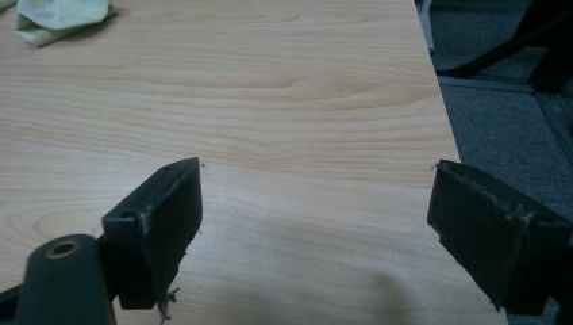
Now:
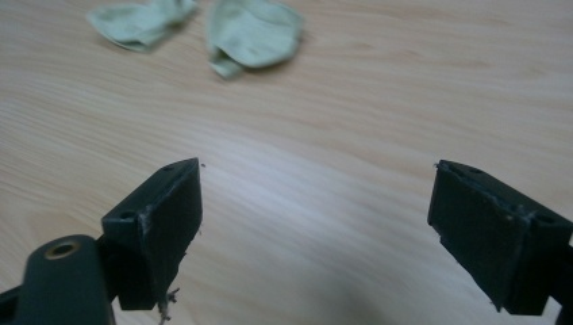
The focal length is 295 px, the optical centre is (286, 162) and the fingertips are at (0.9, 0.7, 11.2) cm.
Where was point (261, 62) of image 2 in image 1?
[69, 25]
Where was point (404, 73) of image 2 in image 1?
[201, 27]
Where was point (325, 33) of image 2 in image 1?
[140, 8]
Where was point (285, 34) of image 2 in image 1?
[97, 6]
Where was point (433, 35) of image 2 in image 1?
[229, 3]
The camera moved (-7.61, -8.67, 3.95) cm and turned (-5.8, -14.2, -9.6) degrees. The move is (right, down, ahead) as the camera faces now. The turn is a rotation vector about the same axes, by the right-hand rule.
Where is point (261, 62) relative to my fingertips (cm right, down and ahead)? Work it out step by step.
Match in image 1: (69, 25)
Lens distortion: small
With the camera's turn undone = (69, 25) rotated by (5.8, 14.2, 9.6) degrees = (182, -19)
Parallax in y = -19 − 62 = -81 px
Pixels from centre = -19 − 162 = -181 px
Depth = (focal length × move down − pixels from centre × move ahead) ÷ parallax = (295 × (-8.67) − (-181) × 3.95) ÷ (-81) = (-2557.65 − (-714.95)) ÷ (-81) = -1842.7 ÷ (-81) = 22.7 cm
Right of the camera = (x − centre x) × depth ÷ focal length = (261 − 286) × 22.7 ÷ 295 = -1.9 cm
Down from the camera = (y − centre y) × depth ÷ focal length = (62 − 162) × 22.7 ÷ 295 = -7.7 cm
Offset = (right, down, depth) − fingertips = (-1.9, -7.7, 22.7) − (0.9, 0.7, 11.2) = (-2.8, -8.4, 11.5) cm
Between the fingers? no
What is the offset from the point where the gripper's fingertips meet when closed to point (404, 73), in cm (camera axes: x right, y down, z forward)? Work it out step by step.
Match in image 1: (201, 27)
Lens distortion: small
With the camera's turn undone = (201, 27) rotated by (5.8, 14.2, 9.6) degrees = (300, -13)
Parallax in x = 300 − 404 = -104 px
Pixels from centre = 300 − 286 = 14 px
Depth = (focal length × move right − pixels from centre × move ahead) ÷ parallax = (295 × (-7.61) − 14 × 3.95) ÷ (-104) = (-2244.95 − 55.3) ÷ (-104) = -2300.25 ÷ (-104) = 22.1 cm
Right of the camera ≈ 9.0 cm
Down from the camera ≈ -6.7 cm
Offset = (right, down, depth) − fingertips = (9.0, -6.7, 22.1) − (0.9, 0.7, 11.2) = (8.1, -7.4, 10.9) cm
Between the fingers? no
